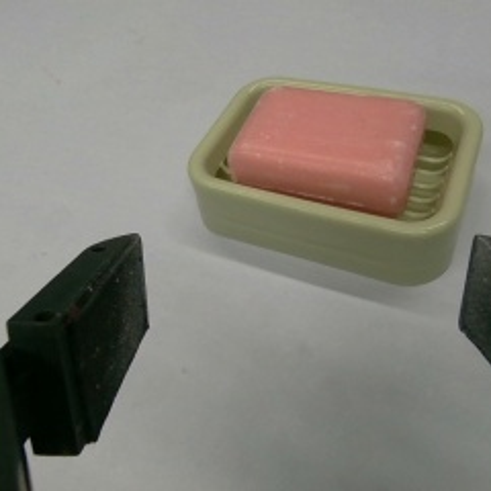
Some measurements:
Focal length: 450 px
The estimated width of the pink soap bar is 0.073 metres.
The distance between the lens and the pink soap bar is 0.180 metres.
